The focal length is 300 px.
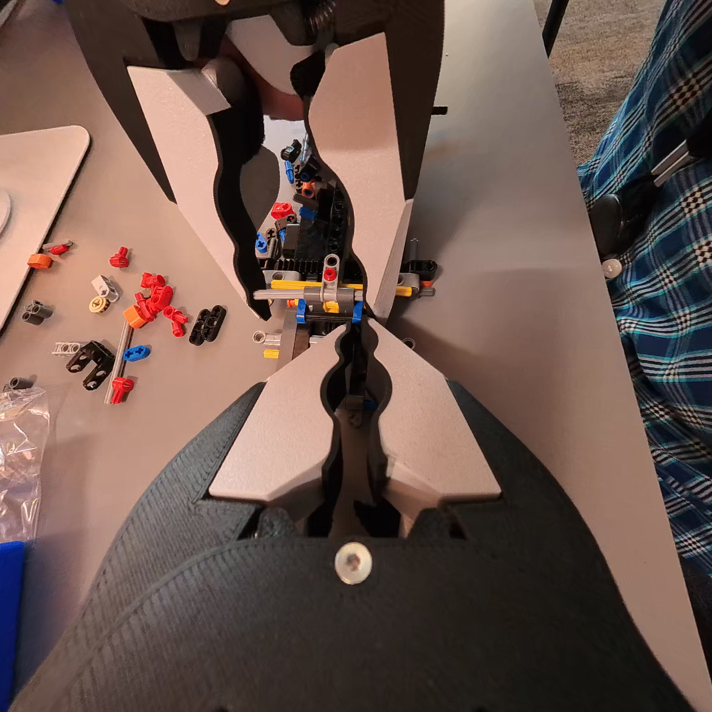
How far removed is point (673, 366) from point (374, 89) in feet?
0.493

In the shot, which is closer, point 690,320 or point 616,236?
point 690,320

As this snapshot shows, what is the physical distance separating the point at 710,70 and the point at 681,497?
0.198 m

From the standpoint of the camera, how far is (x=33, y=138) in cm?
28.5

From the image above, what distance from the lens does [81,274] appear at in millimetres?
223

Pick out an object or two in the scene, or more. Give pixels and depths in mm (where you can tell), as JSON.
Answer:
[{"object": "black bracket", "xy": [97, 354], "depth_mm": 189}, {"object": "pale tray", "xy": [42, 185], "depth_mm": 260}, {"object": "clear plastic bag", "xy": [19, 454]}, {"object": "blue link", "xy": [137, 353], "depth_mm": 189}, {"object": "black beam", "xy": [207, 325], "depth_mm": 183}, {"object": "dark table leg", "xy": [554, 22], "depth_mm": 625}]

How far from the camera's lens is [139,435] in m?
0.174

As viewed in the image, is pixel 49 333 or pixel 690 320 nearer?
pixel 690 320

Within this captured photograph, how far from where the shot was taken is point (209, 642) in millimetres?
41

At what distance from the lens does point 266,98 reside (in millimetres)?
117

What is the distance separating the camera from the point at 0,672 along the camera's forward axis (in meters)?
0.138

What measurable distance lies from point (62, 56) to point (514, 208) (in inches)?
20.01

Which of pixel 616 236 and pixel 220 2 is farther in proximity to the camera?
pixel 616 236

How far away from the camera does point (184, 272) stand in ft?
0.673

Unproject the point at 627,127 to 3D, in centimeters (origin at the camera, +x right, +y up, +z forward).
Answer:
(13.6, 11.5, 15.0)

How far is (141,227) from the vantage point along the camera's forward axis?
226 mm

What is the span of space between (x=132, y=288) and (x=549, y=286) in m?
0.264

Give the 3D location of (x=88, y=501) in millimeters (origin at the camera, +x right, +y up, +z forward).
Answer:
(-149, -81, 167)
